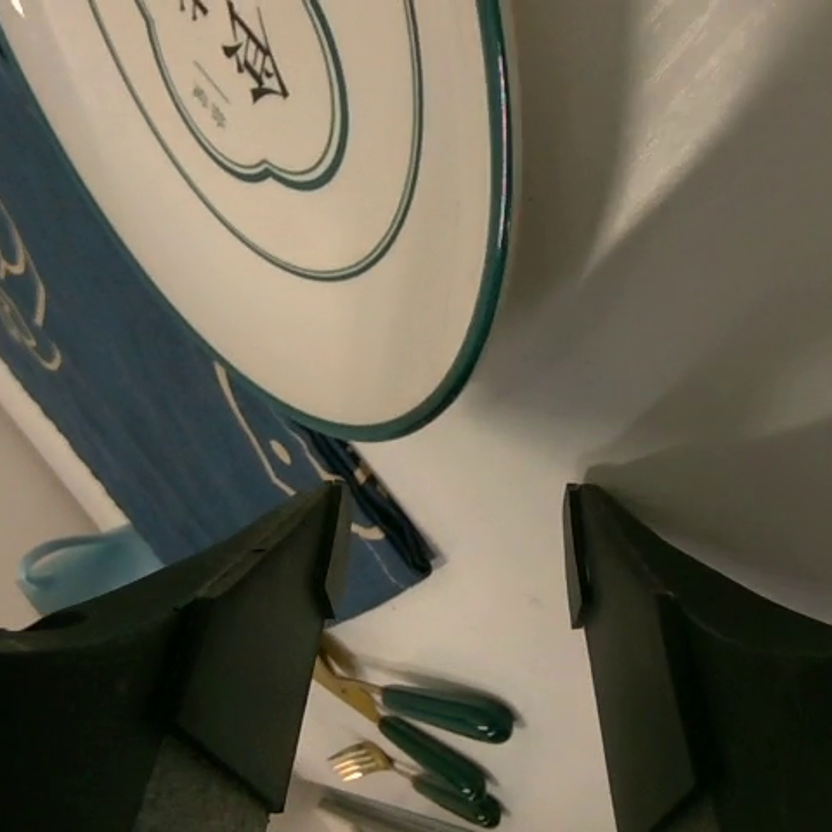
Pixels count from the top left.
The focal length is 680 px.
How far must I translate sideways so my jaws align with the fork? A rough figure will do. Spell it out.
Left by three inches
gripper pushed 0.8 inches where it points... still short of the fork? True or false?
True
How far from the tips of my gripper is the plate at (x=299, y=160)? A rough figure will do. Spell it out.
Three inches
